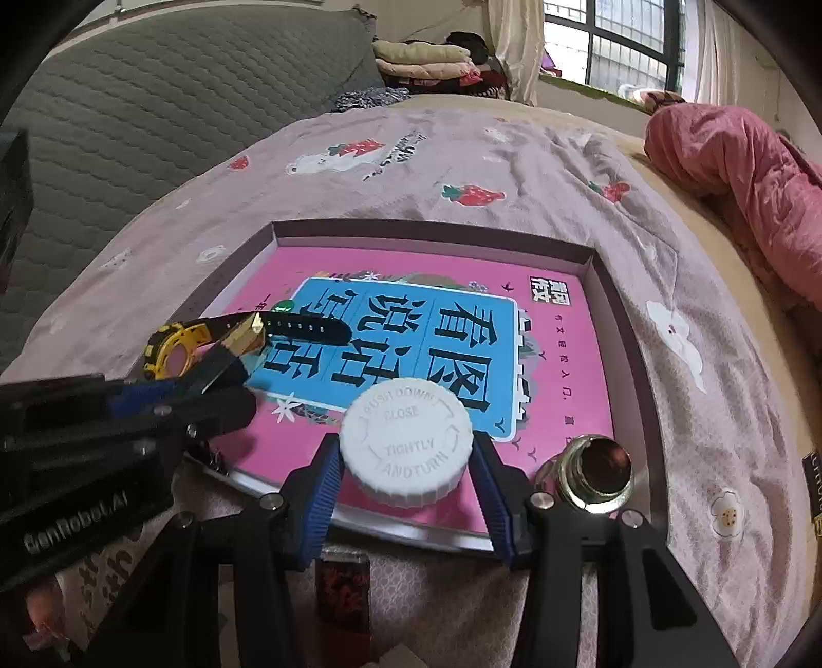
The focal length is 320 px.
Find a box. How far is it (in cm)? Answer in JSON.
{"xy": [437, 226], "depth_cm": 24.4}
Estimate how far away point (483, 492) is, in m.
0.094
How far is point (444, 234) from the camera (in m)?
0.246
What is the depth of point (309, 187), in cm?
36.6
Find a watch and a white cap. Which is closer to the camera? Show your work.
Watch: pixel (172, 350), depth ≈ 16.0 cm
White cap: pixel (406, 442), depth ≈ 10.7 cm
Comparison: 10.7 < 16.0
Closer: white cap
